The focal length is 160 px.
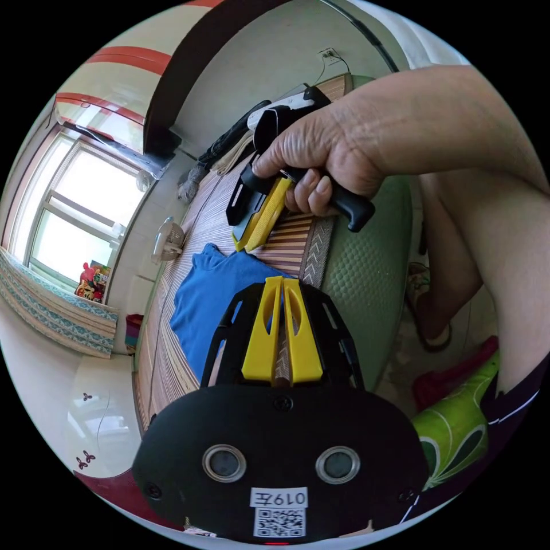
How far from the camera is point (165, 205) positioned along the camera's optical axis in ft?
6.24

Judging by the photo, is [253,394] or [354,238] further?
[354,238]

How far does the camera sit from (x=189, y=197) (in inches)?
72.15

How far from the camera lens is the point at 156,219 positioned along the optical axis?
6.097ft

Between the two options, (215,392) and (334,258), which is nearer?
(215,392)

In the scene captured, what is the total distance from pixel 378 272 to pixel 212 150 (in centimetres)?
102.8

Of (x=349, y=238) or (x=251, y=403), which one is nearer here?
(x=251, y=403)

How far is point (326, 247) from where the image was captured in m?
0.23

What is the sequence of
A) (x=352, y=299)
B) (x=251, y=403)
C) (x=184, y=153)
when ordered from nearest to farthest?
(x=251, y=403) < (x=352, y=299) < (x=184, y=153)

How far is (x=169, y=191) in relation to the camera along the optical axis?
1881mm

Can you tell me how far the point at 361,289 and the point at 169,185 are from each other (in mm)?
2833

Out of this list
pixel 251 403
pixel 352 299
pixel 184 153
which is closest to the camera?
pixel 251 403

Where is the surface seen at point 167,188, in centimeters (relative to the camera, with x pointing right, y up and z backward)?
(-168.3, 140.6, -185.3)

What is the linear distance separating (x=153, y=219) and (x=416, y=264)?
2877mm

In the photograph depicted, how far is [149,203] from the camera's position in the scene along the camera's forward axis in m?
1.73

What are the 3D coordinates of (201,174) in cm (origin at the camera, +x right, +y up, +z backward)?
(-104.9, 144.5, -175.7)

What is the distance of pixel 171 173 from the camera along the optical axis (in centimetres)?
183.0

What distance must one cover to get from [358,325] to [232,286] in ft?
0.82

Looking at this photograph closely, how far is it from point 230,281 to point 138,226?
2.46m

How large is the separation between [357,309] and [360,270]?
2.25 inches

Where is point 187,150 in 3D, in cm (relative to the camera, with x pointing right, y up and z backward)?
(-151.7, 216.1, -187.5)

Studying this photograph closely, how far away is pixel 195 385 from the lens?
0.38 m

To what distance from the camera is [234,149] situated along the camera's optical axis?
0.70 meters
